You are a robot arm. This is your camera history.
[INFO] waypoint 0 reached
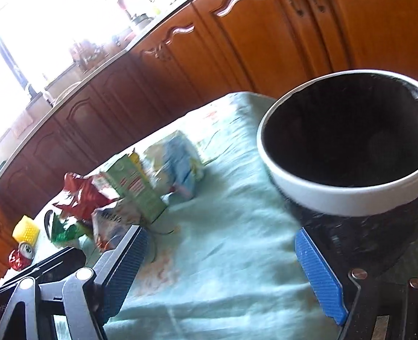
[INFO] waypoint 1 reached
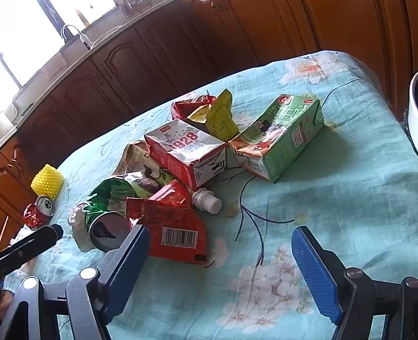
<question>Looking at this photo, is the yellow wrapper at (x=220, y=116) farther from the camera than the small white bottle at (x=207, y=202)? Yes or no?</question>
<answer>yes</answer>
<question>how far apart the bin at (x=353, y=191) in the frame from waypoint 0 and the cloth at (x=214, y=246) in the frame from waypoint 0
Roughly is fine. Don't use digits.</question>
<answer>twelve centimetres</answer>
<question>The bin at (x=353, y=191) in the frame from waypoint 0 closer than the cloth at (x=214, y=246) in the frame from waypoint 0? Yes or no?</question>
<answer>yes</answer>
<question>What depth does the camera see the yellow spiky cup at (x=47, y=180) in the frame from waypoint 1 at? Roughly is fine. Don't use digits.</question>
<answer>forty-six centimetres</answer>
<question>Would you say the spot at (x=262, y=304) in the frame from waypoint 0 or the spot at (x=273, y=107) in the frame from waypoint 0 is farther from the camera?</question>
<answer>the spot at (x=273, y=107) in the frame from waypoint 0</answer>
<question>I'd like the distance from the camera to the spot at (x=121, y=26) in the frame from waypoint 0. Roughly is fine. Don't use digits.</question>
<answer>one hundred fifty-eight centimetres</answer>
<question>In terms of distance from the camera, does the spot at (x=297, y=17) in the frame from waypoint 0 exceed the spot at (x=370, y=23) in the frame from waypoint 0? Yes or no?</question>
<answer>yes</answer>
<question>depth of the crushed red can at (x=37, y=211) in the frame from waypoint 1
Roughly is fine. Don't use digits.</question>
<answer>forty centimetres</answer>
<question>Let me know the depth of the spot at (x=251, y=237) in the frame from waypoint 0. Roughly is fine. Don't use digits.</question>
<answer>seventeen centimetres</answer>
